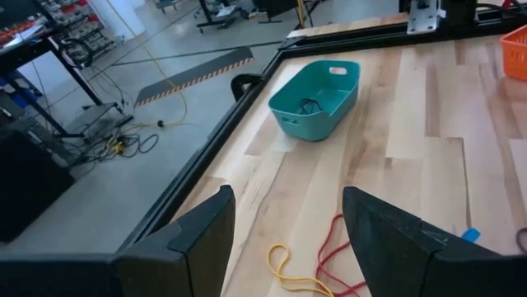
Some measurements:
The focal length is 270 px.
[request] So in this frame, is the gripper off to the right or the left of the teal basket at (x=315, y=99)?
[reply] Left.
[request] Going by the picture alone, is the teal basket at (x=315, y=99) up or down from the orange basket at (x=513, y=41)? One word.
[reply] Down.
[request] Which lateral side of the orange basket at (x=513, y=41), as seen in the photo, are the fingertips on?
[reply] Left.
